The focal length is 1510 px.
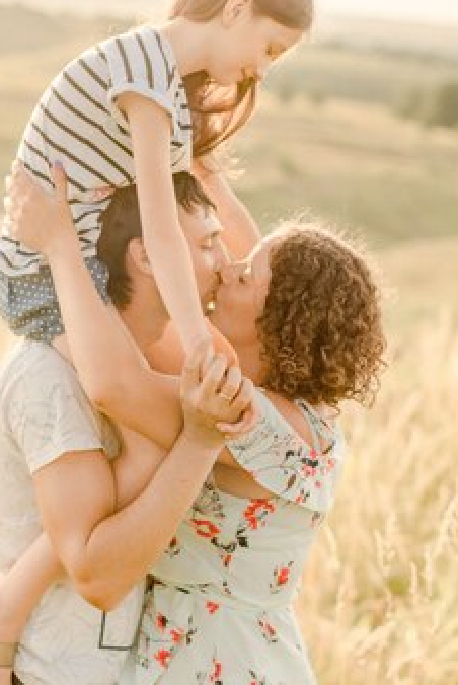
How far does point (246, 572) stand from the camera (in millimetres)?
2614

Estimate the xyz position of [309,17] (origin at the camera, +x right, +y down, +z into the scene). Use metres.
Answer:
(0.16, -0.67, 3.10)

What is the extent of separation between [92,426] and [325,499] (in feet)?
1.49

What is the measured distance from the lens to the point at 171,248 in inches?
103

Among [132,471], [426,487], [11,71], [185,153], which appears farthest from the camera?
[11,71]

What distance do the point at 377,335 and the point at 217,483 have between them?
0.38 meters

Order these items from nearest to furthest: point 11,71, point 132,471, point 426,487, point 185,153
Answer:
point 132,471 → point 185,153 → point 426,487 → point 11,71

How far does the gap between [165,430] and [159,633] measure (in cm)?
38

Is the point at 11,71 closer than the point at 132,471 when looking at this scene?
No

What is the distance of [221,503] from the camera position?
8.53ft

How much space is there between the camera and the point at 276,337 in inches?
103

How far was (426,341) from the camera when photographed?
843 centimetres

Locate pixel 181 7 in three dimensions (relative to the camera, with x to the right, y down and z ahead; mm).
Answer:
(-97, -686, 3089)

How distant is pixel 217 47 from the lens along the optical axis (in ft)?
9.95

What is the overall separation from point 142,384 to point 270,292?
324 millimetres

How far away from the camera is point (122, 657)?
8.51 feet

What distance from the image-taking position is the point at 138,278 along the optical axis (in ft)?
9.08

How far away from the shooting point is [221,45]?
3.03 meters

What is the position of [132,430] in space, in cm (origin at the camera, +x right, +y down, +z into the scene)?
(-16, 15, 249)

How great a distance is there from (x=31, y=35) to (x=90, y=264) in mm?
53182

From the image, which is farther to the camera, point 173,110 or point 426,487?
point 426,487

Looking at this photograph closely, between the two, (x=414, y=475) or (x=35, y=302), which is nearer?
(x=35, y=302)

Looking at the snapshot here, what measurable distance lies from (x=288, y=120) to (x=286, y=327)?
144 feet
